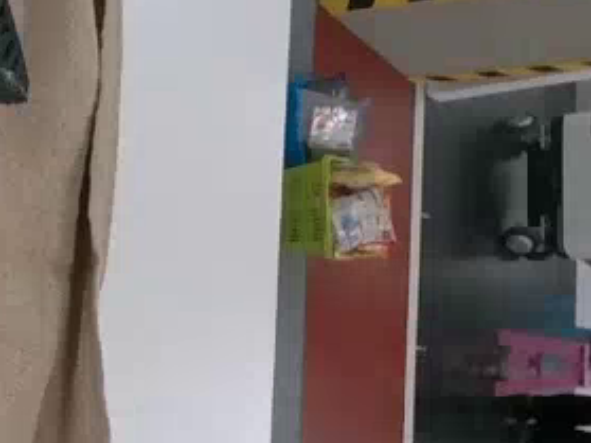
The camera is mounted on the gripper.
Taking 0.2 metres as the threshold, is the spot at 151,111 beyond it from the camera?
Yes.
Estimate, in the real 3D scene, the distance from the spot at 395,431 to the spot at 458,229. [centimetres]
107.9 centimetres.
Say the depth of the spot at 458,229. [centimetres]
365.8 centimetres.
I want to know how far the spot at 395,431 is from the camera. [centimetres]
293.6 centimetres.
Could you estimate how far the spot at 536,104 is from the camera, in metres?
4.970 metres.
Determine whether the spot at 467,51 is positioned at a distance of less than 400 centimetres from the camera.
Yes.
